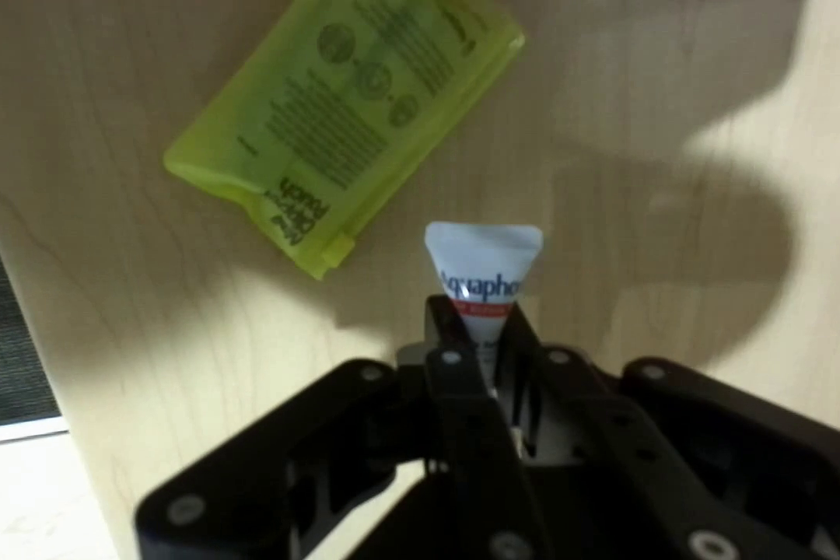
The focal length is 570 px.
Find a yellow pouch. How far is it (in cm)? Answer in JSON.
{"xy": [355, 117], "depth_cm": 15.9}
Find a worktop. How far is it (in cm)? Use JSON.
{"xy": [197, 365], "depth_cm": 20.0}
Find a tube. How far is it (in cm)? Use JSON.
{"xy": [483, 264], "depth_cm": 15.1}
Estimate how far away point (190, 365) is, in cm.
20.0
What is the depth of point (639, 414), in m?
0.10
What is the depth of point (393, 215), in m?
0.19
